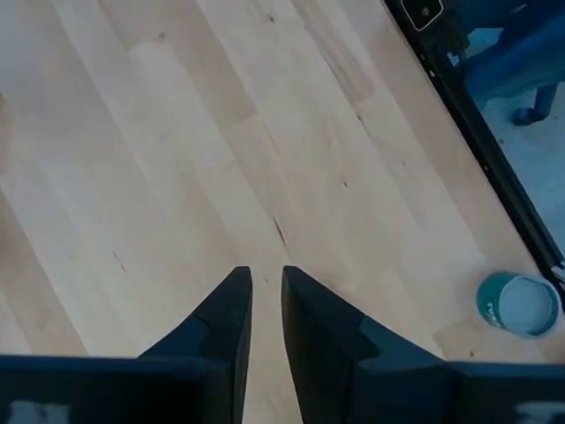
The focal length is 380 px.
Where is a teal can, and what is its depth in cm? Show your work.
Position in the image: (519, 304)
Edge pixels: (509, 331), (528, 275)
Apparent span = sqrt((528 - 509)**2 + (331 - 275)**2) = 59 px
Actual span ~ 6.0 cm
Distance from the camera = focal length * actual span / apparent span = 380 * 6.0 / 59 = 38.6 cm
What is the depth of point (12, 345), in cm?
39.6
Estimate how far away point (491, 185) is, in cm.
42.5
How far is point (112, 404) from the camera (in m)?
0.036
